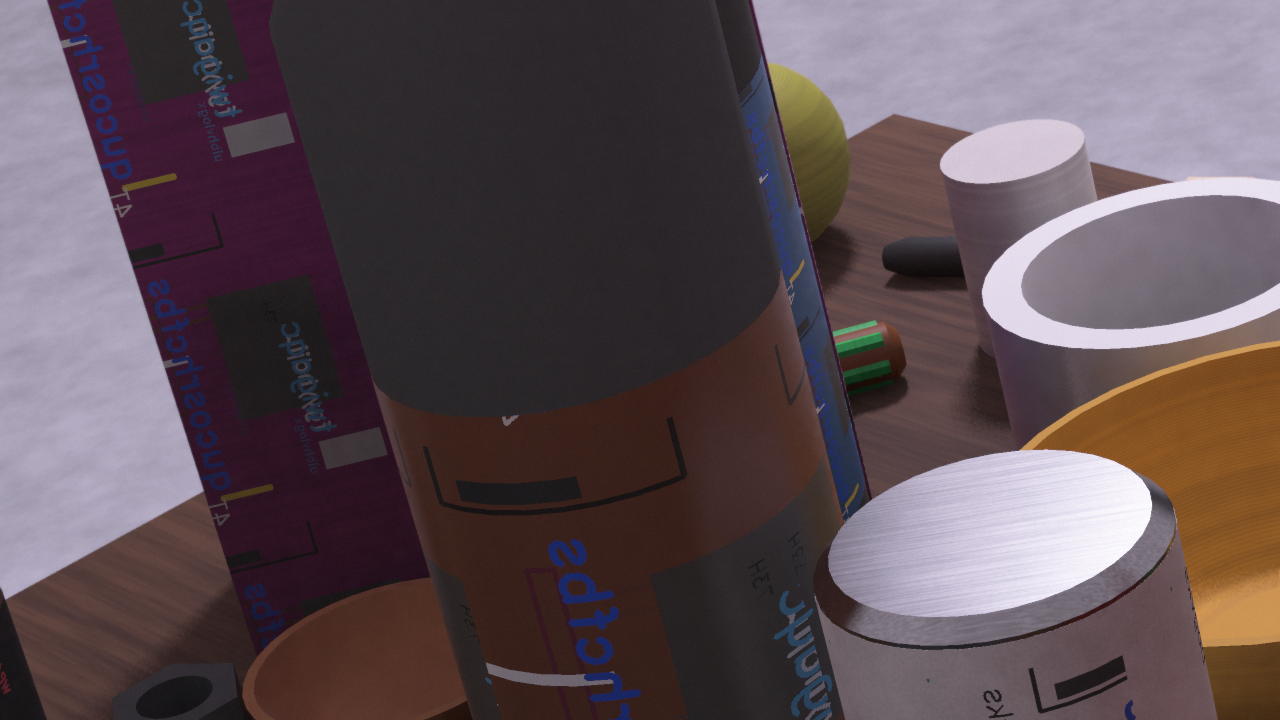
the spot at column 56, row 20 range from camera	101.0 centimeters
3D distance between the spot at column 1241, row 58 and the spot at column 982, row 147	246.1 centimeters
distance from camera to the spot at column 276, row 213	103.4 centimeters
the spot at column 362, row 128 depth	79.8 centimeters
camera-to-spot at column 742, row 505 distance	83.4 centimeters
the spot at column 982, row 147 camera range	113.7 centimeters
